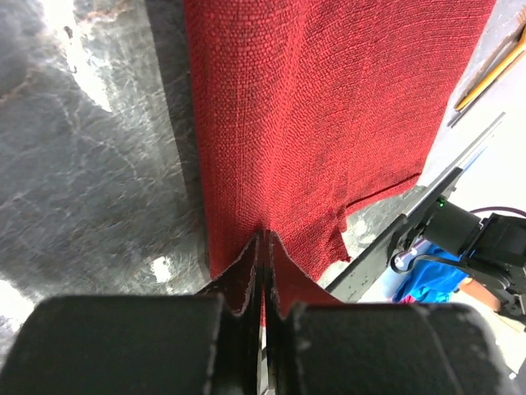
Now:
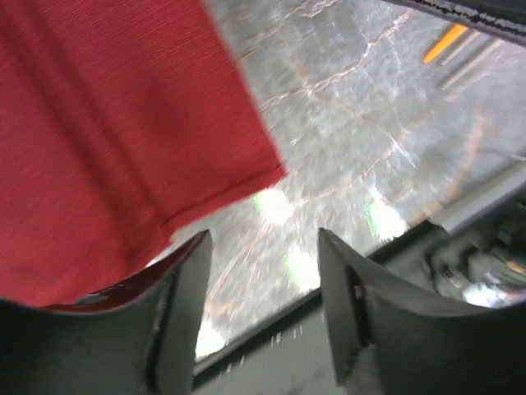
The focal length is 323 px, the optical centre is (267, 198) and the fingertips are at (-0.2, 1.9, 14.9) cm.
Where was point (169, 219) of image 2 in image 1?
[351, 206]
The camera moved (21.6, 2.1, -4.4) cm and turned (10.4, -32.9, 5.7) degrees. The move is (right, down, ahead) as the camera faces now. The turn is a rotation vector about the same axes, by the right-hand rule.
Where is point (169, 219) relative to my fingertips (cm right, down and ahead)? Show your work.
Match in image 1: (351, 206)
Lens distortion: small
With the camera's turn undone = (351, 206) rotated by (-10.4, 32.9, -5.7) degrees = (630, 259)
Parallax in x = 630 - 169 = 461 px
Pixels from centre = 630 - 267 = 363 px
Depth = (focal length * move right - pixels from centre * move ahead) / parallax = (323 * 21.6 - 363 * (-4.4)) / 461 = (6976.8 - (-1597.2)) / 461 = 8574 / 461 = 18.6 cm
Right of the camera = (x - centre x) * depth / focal length = (169 - 267) * 18.6 / 323 = -5.6 cm
Down from the camera = (y - centre y) * depth / focal length = (219 - 198) * 18.6 / 323 = 1.2 cm
From the fingertips = (right, down, depth) - fingertips = (-5.6, 1.2, 18.6) - (-0.2, 1.9, 14.9) = (-5.4, -0.7, 3.7) cm
If I closed now, would that point be between the fingertips? no
